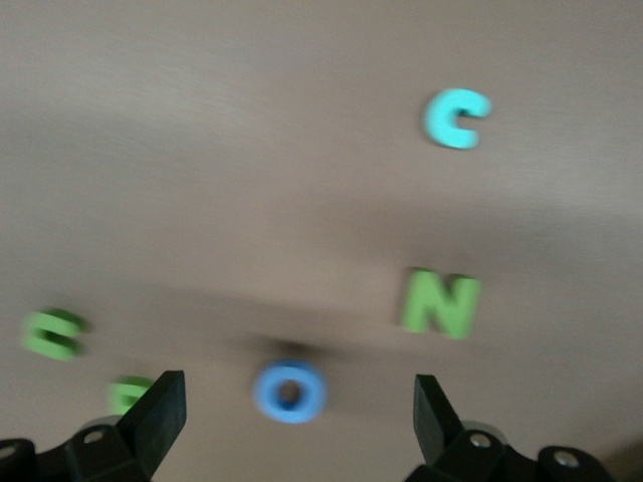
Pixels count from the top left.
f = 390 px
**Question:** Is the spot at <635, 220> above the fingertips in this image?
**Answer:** Yes.

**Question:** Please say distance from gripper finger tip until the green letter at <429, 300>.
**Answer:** About 73 mm.

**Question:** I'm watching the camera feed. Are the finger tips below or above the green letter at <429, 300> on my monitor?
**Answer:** Below.

